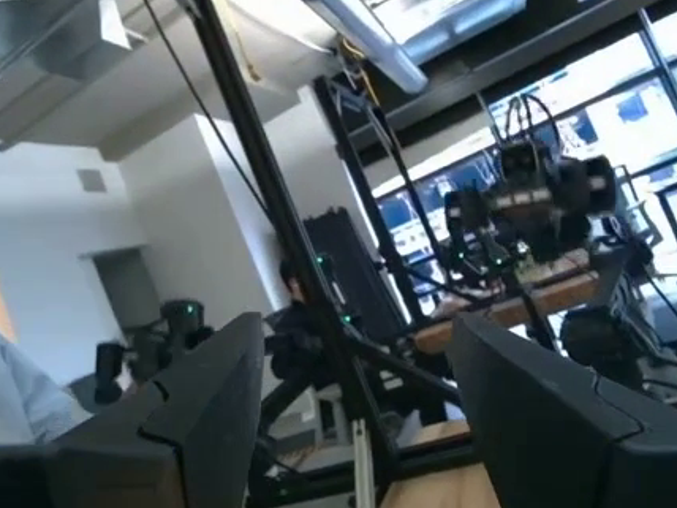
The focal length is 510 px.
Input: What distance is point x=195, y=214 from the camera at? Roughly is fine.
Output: 4.4 m
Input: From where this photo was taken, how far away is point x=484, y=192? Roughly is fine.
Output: 0.6 m
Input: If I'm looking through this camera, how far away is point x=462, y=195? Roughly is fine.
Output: 0.6 m
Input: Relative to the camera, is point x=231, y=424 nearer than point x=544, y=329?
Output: yes
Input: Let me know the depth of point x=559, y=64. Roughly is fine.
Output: 4.5 m
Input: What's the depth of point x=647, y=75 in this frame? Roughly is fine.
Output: 4.3 m
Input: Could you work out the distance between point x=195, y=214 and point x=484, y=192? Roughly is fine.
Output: 4.1 m
